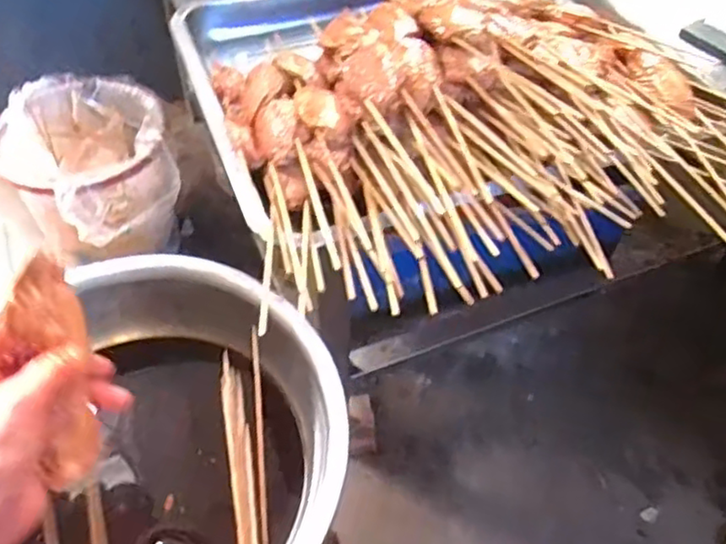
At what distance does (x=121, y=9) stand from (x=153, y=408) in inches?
31.44

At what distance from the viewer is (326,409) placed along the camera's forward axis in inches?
22.52

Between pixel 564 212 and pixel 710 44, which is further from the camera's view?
pixel 710 44

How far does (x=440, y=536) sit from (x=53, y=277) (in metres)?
0.61

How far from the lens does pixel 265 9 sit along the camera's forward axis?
2.096ft

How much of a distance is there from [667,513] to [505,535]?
0.22m

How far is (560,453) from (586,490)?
0.191 ft

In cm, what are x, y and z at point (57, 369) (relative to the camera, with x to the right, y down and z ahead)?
(-18.2, 5.8, 40.3)

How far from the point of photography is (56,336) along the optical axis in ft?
1.37

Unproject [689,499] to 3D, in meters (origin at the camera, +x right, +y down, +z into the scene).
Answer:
(0.425, 0.296, 0.859)

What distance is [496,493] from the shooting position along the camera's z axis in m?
0.87

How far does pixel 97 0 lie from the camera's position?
44.81 inches

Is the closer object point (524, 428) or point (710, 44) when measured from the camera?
point (710, 44)

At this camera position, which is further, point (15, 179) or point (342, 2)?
point (15, 179)

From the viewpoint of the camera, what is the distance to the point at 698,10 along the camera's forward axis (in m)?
0.74

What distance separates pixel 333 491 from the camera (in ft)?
1.76

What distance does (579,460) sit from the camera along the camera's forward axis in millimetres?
931

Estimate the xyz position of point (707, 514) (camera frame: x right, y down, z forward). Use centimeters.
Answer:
(44.5, 31.4, 85.2)

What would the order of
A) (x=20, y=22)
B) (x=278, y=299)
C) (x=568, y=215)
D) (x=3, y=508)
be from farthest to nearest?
(x=20, y=22) → (x=278, y=299) → (x=568, y=215) → (x=3, y=508)

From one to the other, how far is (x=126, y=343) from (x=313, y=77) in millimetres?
345

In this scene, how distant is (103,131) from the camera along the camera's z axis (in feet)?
3.25

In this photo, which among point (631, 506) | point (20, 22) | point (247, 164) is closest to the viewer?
point (247, 164)

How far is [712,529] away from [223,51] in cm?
82.6
